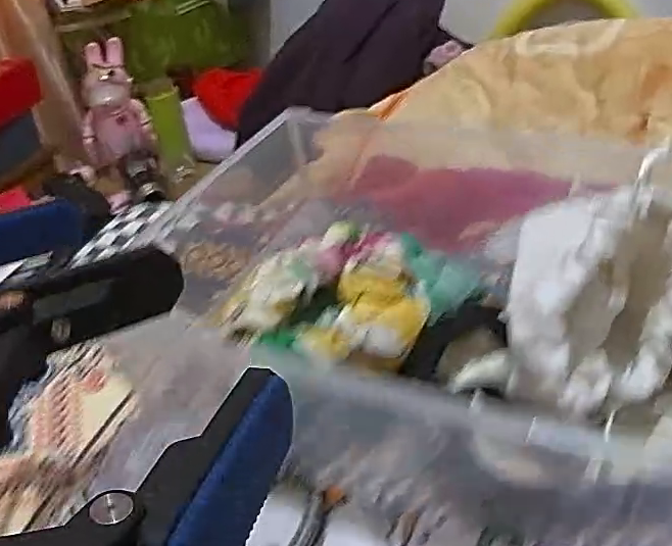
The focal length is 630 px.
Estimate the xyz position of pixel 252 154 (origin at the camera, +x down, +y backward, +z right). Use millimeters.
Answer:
(-58, -312, -43)

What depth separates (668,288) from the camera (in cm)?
19.5

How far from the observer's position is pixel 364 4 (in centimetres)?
95.4

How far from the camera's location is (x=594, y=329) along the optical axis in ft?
0.636

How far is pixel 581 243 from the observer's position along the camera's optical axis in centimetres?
19.5

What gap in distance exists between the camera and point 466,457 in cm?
17.6

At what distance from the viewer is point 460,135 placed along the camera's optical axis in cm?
28.9

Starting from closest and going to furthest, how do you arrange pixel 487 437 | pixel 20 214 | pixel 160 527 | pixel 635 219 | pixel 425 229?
pixel 160 527 < pixel 487 437 < pixel 635 219 < pixel 20 214 < pixel 425 229

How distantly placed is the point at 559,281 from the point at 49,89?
1837mm

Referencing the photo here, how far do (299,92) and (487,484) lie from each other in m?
0.791

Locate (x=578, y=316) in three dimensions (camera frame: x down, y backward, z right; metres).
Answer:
(0.015, -0.189, 0.076)

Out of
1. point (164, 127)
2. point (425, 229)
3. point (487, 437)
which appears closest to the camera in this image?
point (487, 437)

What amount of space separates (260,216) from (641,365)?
0.200 metres

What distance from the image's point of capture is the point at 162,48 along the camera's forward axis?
1.559 metres

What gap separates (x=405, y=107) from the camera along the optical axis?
79.7 cm

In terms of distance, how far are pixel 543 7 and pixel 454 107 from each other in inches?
33.58

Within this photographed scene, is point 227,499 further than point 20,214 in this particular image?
No

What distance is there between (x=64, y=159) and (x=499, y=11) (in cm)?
111.4

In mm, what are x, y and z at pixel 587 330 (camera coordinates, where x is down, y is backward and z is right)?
(19, -192, 80)

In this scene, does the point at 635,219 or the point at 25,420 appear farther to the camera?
the point at 25,420

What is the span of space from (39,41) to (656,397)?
1.853m

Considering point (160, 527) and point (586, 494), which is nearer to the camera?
point (160, 527)

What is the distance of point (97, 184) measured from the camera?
114.7 centimetres
